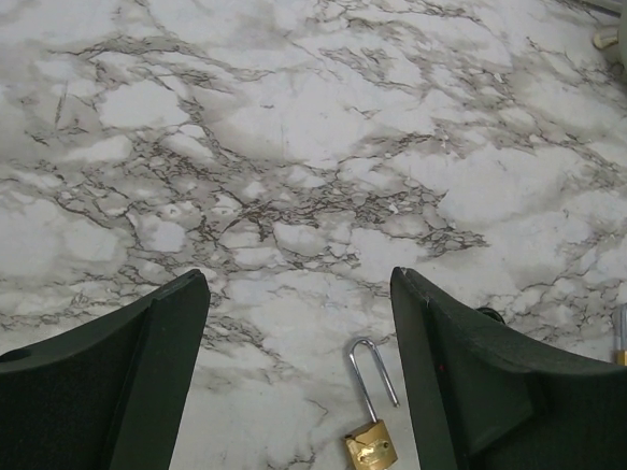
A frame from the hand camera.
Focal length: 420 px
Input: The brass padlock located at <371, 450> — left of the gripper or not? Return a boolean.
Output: false
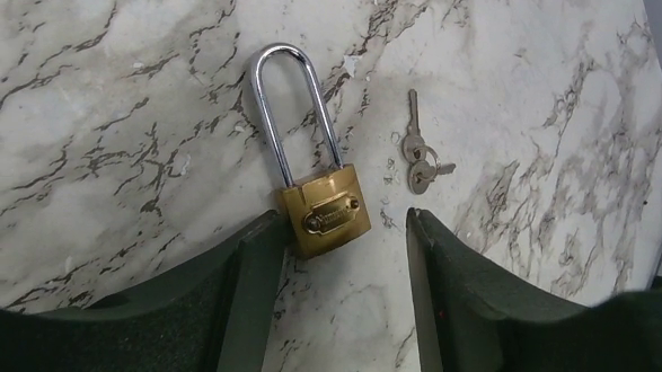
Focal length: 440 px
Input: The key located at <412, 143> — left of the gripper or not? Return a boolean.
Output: false
